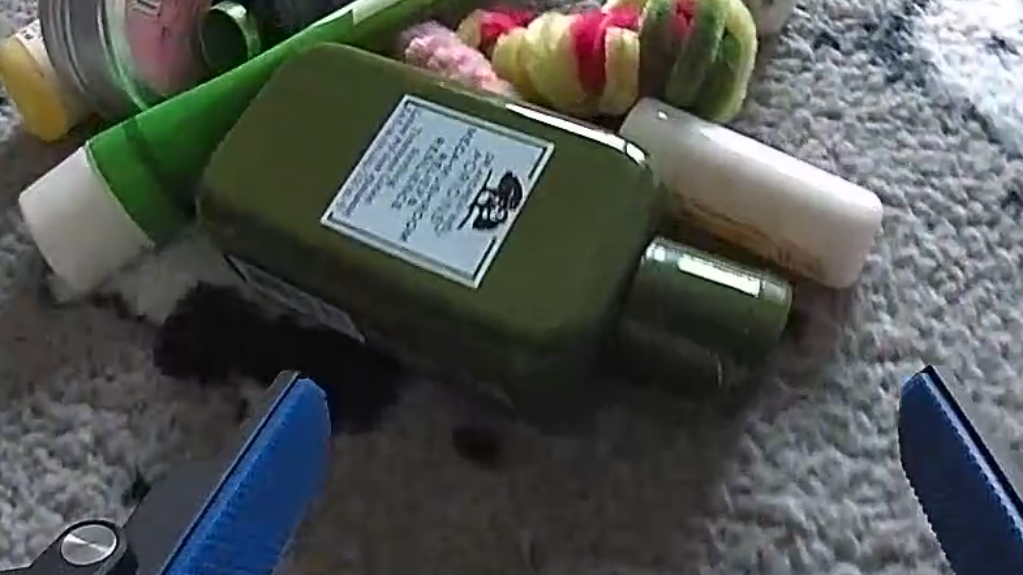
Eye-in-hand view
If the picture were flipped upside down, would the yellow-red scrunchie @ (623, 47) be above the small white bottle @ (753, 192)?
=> no
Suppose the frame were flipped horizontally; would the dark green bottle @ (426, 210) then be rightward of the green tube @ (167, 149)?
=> no
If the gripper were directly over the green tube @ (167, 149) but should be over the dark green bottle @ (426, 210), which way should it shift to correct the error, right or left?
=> right
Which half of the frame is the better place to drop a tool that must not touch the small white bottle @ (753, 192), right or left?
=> left
